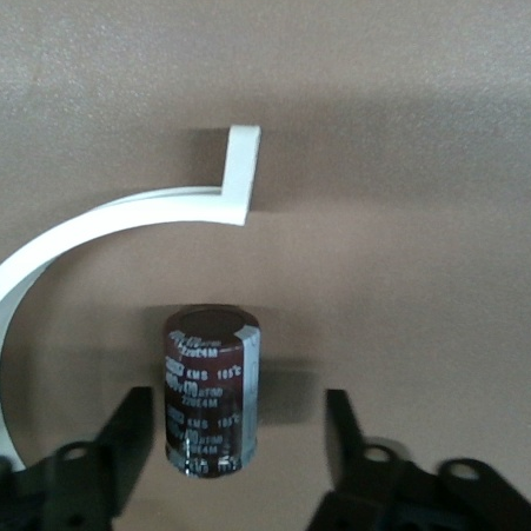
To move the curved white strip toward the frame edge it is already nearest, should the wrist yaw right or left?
right
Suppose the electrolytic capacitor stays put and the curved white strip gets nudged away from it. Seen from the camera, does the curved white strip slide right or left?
left
